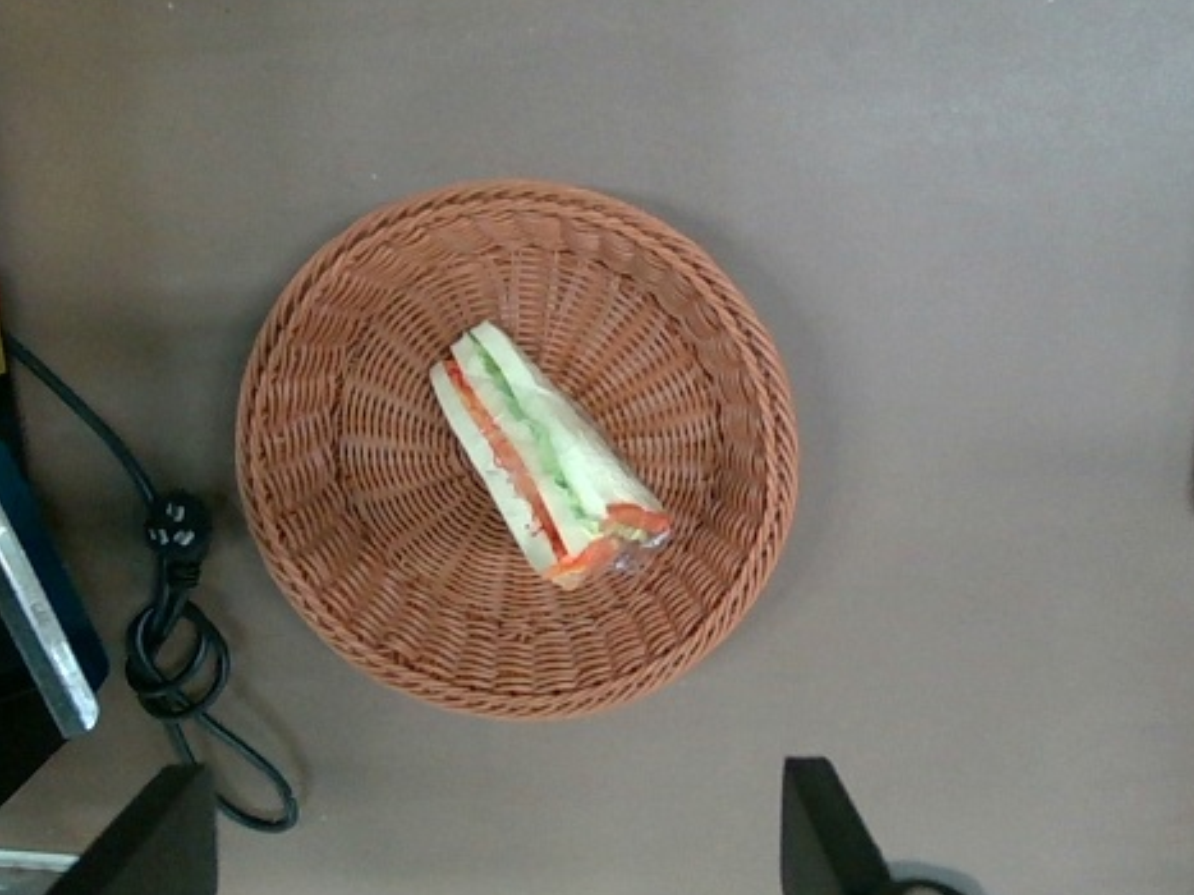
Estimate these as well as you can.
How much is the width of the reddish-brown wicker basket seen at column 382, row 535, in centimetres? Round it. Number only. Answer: 29
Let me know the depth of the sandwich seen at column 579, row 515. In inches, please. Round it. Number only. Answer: 18
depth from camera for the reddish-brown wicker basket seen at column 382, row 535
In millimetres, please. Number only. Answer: 570
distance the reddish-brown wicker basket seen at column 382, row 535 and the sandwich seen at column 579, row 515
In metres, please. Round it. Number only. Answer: 0.17
